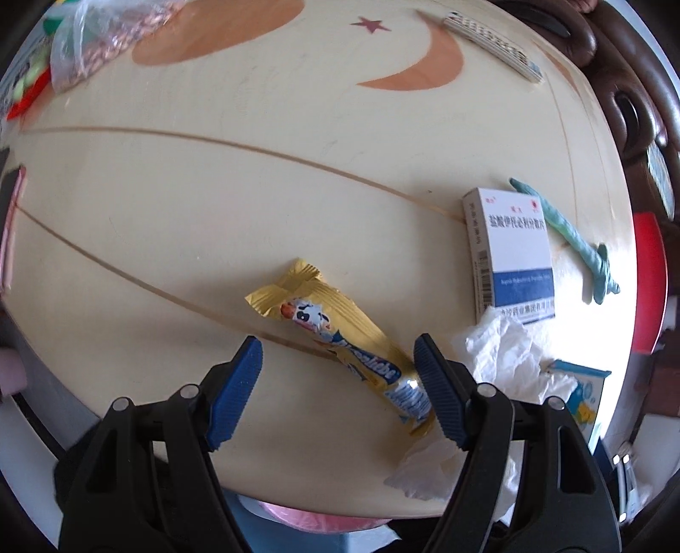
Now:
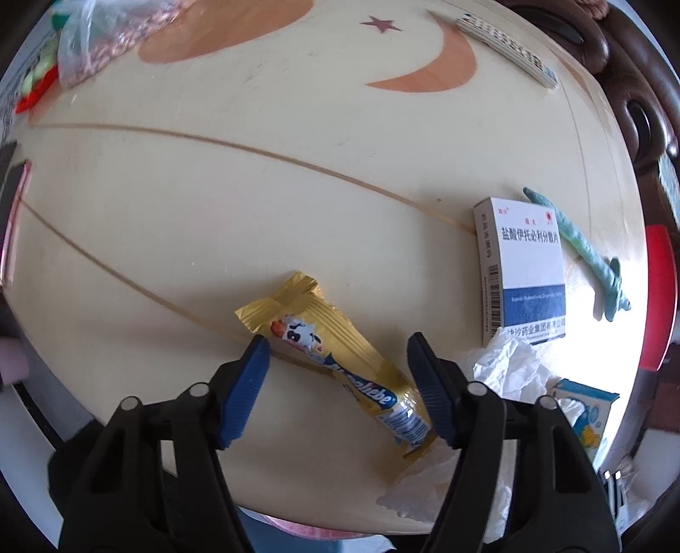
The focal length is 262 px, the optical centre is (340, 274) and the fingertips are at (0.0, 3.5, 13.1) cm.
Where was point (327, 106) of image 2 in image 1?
[321, 105]
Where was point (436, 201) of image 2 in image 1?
[427, 193]
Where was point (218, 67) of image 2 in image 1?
[212, 69]
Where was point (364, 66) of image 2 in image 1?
[354, 66]
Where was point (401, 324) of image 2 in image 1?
[399, 307]
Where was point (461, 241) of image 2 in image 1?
[452, 230]
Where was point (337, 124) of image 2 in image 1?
[331, 122]
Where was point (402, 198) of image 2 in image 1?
[395, 190]
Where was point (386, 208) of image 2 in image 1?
[379, 200]
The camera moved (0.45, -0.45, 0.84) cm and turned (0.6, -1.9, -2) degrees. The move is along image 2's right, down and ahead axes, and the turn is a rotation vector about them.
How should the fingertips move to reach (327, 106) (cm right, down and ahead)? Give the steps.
Match in image 1: (321, 105)
Lens distortion: too large to triangulate
Estimated depth ≈ 14.3 cm
Right of the camera ≈ -0.8 cm
Down from the camera ≈ -10.8 cm
Offset = (right, down, depth) - fingertips = (-0.8, -10.8, 14.3) - (0.0, 3.5, 13.1) = (-0.8, -14.3, 1.2) cm
Between the fingers? no
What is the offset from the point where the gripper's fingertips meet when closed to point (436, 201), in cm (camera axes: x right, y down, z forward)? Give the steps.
Match in image 1: (427, 193)
Lens distortion: small
With the camera's turn undone = (427, 193) rotated by (-0.6, 1.9, 2) degrees = (439, 198)
Parallax in x = 439 - 436 = 3 px, too small to triangulate
Estimated depth ≈ 14.1 cm
Right of the camera ≈ 5.6 cm
Down from the camera ≈ -4.2 cm
Offset = (right, down, depth) - fingertips = (5.6, -4.2, 14.1) - (0.0, 3.5, 13.1) = (5.6, -7.7, 1.0) cm
Between the fingers? no
